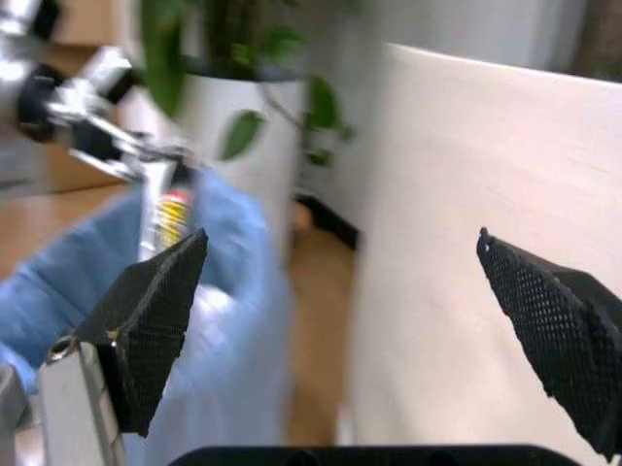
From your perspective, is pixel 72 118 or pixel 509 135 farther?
pixel 72 118

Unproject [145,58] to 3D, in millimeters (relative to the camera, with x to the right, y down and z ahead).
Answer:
(-300, -240, 562)

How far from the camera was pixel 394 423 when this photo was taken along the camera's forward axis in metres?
0.29

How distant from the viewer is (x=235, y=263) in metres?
0.28

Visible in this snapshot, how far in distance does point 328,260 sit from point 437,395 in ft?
2.53

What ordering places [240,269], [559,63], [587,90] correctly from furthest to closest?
[559,63], [240,269], [587,90]

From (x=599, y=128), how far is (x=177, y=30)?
611mm

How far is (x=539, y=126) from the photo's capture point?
17.1 cm

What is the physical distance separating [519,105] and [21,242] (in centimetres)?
116.4

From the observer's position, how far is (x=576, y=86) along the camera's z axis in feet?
0.53

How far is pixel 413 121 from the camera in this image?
22.5 centimetres

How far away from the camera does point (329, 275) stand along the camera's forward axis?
956 millimetres

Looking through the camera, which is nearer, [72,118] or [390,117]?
[390,117]

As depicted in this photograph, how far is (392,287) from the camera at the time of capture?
26.5 cm

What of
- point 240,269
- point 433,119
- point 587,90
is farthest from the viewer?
point 240,269

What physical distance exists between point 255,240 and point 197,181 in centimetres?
9.2

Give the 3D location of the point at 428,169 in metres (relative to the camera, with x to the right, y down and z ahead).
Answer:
(0.082, -0.035, 0.220)

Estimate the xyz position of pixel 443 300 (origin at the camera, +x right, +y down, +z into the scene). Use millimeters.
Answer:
(97, 36, 230)

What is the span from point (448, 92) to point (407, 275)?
105 millimetres

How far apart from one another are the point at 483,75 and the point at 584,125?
0.05m

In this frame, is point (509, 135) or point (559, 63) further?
point (559, 63)

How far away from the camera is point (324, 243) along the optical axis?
3.588 ft

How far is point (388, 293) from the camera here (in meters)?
0.27
